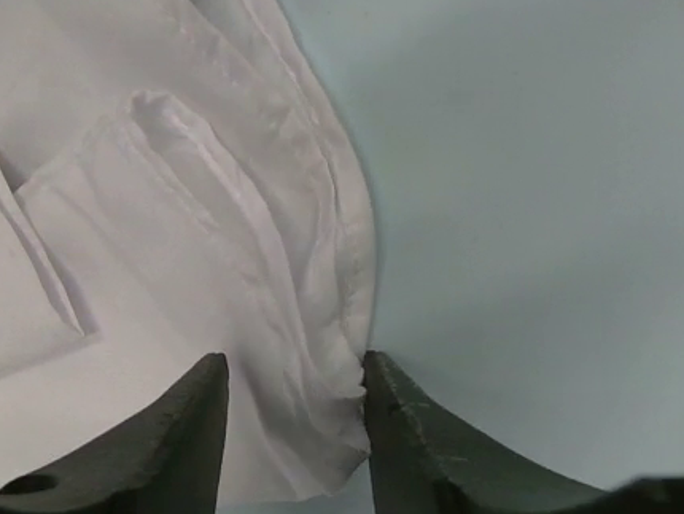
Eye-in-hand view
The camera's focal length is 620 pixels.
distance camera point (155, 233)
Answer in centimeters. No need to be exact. 16
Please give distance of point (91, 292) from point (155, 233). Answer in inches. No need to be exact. 1
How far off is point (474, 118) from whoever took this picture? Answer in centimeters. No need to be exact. 13
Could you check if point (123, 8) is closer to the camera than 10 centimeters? No.
